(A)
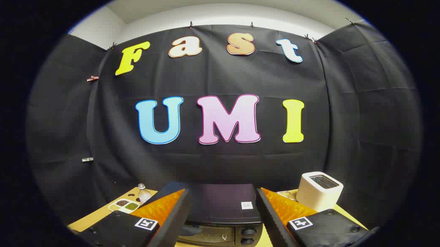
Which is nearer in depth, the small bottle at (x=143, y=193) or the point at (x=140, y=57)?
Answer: the small bottle at (x=143, y=193)
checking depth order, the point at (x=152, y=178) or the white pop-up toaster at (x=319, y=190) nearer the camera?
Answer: the white pop-up toaster at (x=319, y=190)
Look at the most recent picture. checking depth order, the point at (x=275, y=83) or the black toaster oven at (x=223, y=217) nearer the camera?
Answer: the black toaster oven at (x=223, y=217)
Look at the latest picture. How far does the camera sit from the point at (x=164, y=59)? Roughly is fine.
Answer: 78 cm
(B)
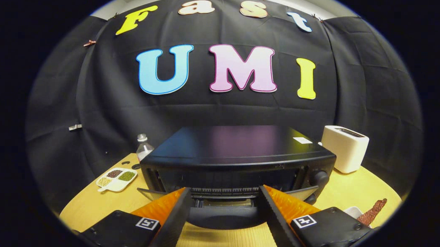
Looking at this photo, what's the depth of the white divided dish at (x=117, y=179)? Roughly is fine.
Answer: 35 cm
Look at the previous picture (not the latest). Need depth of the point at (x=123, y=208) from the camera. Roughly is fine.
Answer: 41 cm
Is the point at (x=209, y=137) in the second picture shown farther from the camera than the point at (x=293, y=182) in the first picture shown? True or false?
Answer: false
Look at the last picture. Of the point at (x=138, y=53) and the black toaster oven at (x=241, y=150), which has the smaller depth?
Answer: the black toaster oven at (x=241, y=150)
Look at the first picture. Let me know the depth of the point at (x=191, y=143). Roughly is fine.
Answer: 76 cm
